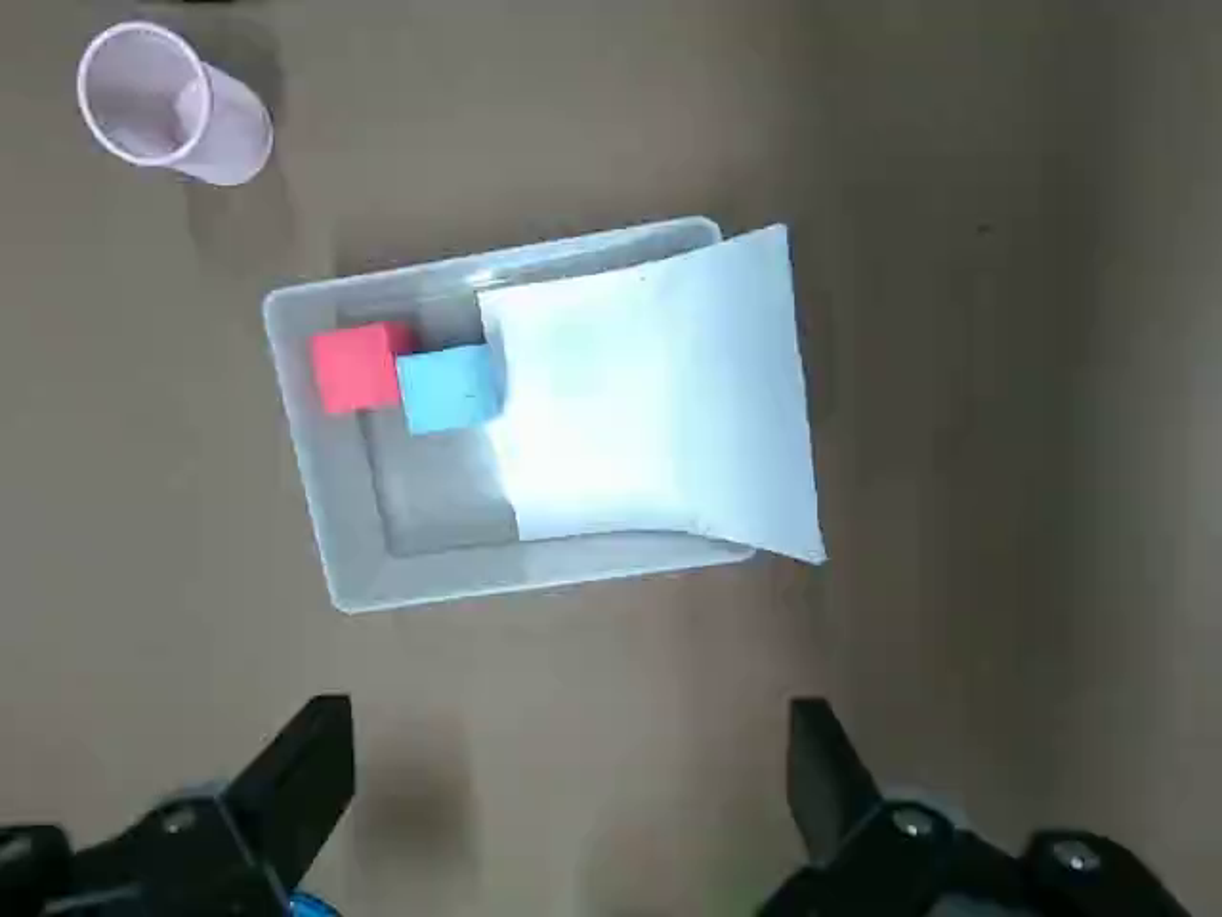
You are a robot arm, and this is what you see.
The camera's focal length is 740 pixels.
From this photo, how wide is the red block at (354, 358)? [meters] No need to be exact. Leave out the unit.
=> 0.06
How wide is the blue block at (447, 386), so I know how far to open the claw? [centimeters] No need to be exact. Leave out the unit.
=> 8
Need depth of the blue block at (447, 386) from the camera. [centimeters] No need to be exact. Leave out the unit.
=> 56
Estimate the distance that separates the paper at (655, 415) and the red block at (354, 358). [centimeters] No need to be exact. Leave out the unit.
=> 24
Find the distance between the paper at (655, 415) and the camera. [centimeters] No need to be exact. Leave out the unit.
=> 62
